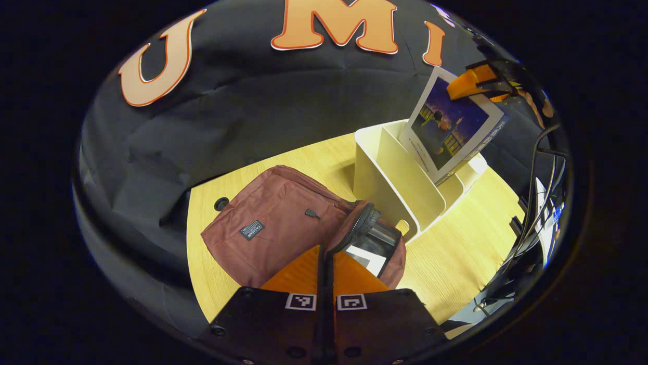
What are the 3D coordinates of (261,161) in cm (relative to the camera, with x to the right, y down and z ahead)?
(-21.7, -8.3, 54.9)

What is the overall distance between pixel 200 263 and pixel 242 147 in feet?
1.348

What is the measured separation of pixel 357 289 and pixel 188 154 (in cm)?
53.5

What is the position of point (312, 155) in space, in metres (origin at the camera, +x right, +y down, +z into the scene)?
(-0.040, -0.105, 0.559)

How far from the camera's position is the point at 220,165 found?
47.0cm

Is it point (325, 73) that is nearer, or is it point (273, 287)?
point (273, 287)

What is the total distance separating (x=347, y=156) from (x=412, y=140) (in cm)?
25.6

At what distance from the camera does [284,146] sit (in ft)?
1.769

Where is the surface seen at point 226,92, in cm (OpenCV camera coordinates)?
(-22.3, -23.7, 28.1)

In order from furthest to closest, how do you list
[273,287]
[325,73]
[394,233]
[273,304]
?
[325,73] → [394,233] → [273,287] → [273,304]

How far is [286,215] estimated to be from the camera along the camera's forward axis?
0.333 metres

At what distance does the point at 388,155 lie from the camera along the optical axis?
1.231ft

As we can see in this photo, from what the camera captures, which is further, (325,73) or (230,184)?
(230,184)

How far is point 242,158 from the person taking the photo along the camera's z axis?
1.624ft

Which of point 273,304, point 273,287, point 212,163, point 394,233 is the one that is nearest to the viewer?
point 273,304

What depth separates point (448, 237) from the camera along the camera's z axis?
0.313 m

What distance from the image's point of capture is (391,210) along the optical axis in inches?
11.61

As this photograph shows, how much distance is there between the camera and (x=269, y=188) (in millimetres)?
357

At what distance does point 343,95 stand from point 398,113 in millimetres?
308

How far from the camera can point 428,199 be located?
11.47 inches

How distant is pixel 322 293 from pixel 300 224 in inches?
10.20

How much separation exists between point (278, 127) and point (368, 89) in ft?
1.033

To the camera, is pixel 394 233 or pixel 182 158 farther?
pixel 182 158
